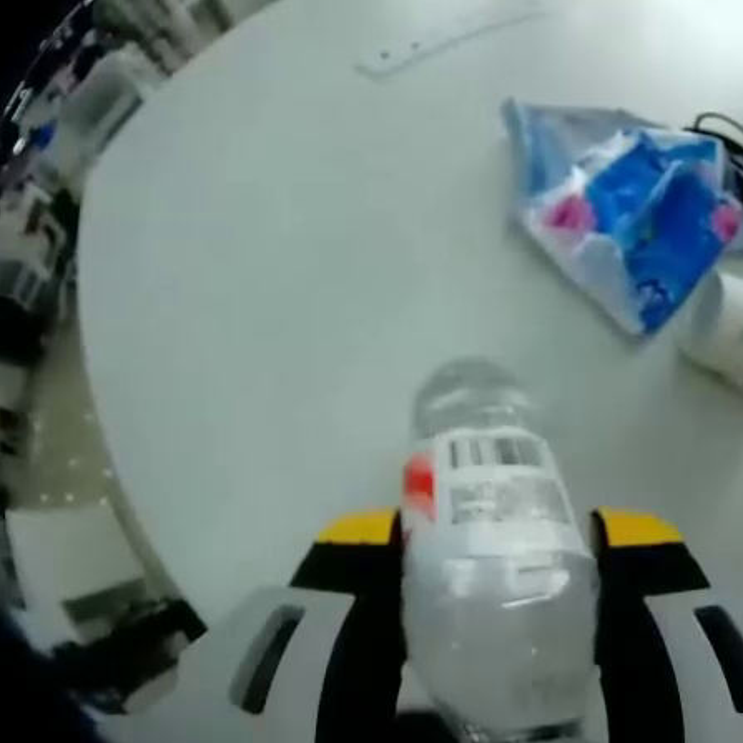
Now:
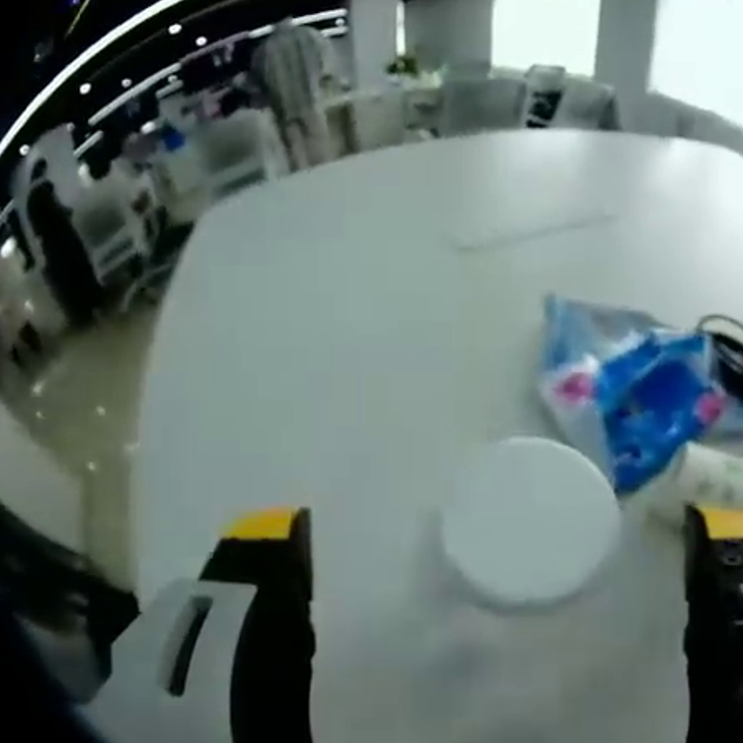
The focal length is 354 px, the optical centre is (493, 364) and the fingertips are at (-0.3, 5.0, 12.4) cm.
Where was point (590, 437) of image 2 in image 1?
[606, 279]
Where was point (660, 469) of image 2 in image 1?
[681, 303]
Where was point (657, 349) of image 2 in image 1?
[657, 157]
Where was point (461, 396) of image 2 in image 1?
[428, 254]
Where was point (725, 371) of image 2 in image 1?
[739, 181]
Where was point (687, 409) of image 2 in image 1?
[703, 228]
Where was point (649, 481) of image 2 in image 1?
[669, 316]
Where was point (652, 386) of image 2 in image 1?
[665, 205]
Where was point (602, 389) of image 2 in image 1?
[605, 214]
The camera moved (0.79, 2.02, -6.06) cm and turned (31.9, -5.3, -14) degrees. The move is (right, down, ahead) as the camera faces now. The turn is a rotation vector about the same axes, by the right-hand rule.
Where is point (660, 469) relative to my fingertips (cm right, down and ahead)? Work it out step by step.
In image 1: (681, 303)
Lens distortion: too large to triangulate
Estimated depth ~ 22.8 cm
Right of the camera ~ 12.2 cm
Down from the camera ~ 7.6 cm
From the fingertips = (right, down, depth) - fingertips = (12.2, 7.6, 22.8) - (-0.3, 5.0, 12.4) = (12.5, 2.6, 10.4) cm
Between the fingers? no
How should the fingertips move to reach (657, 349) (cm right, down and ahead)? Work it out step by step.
In image 1: (657, 157)
Lens distortion: too large to triangulate
Estimated depth ~ 27.8 cm
Right of the camera ~ 14.0 cm
Down from the camera ~ -1.3 cm
From the fingertips = (right, down, depth) - fingertips = (14.0, -1.3, 27.8) - (-0.3, 5.0, 12.4) = (14.3, -6.3, 15.4) cm
Between the fingers? no
